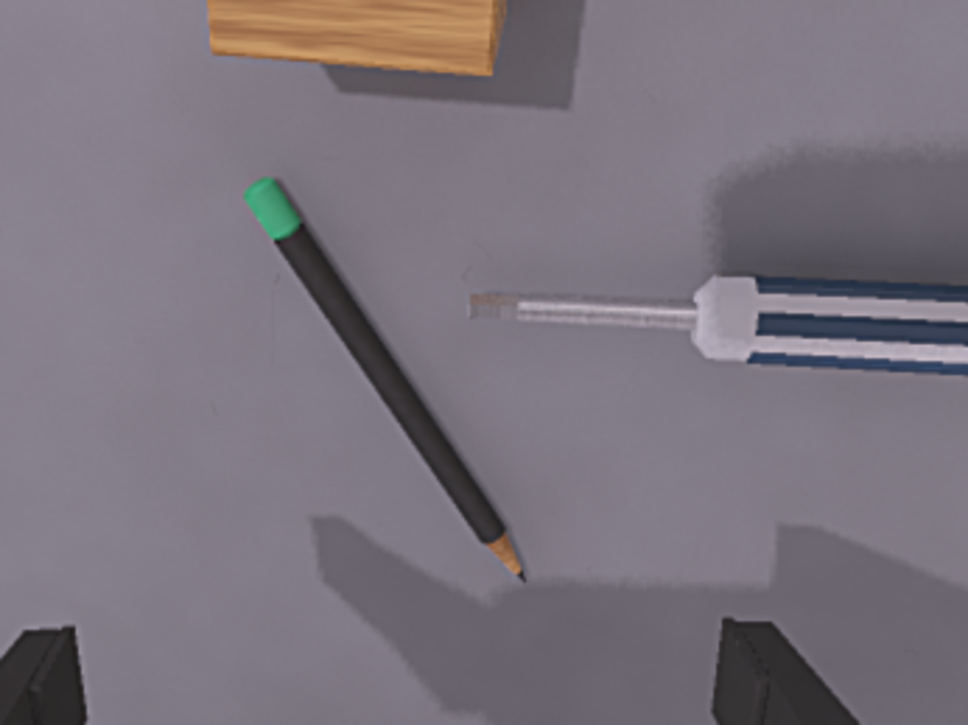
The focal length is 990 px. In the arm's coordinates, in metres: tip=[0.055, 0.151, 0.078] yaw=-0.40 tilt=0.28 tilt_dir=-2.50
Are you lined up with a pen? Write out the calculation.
Pen: pixel (379, 365)
Where the gripper would land: (450, 389)
Error right in the picture ≈ -0.015 m
Error up in the picture ≈ 0.010 m
Picture right, in the arm's axes = (cos(yaw), sin(yaw)) = (cos(-0.40), sin(-0.40)) = (0.921, -0.389)
Picture up, in the arm's axes = (-sin(yaw), cos(yaw)) = (0.389, 0.921)
Move = error right × picture right + error up × picture up = -0.015 × (0.921, -0.389) + 0.010 × (0.389, 0.921) = (-0.010, 0.015) m
New position = tip + move = (0.055, 0.151) + (-0.010, 0.015) = (0.045, 0.166) m
Distance to move = √((-0.010)² + 0.015²) = 0.018 m
Lined up (within 0.02 m)? 0.018 < 0.02, so yes
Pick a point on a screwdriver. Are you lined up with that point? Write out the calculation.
Screwdriver: pixel (865, 326)
Where the gripper would land: (450, 389)
Error right in the picture ≈ 0.077 m
Error up in the picture ≈ 0.030 m
Picture right, in the arm's axes = (cos(yaw), sin(yaw)) = (cos(-0.40), sin(-0.40)) = (0.921, -0.389)
Picture up, in the arm's axes = (-sin(yaw), cos(yaw)) = (0.389, 0.921)
Move = error right × picture right + error up × picture up = 0.077 × (0.921, -0.389) + 0.030 × (0.389, 0.921) = (0.083, -0.002) m
New position = tip + move = (0.055, 0.151) + (0.083, -0.002) = (0.138, 0.149) m
Distance to move = √(0.083² + (-0.002)²) = 0.083 m
Lined up (within 0.02 m)? 0.083 ≥ 0.02, so no
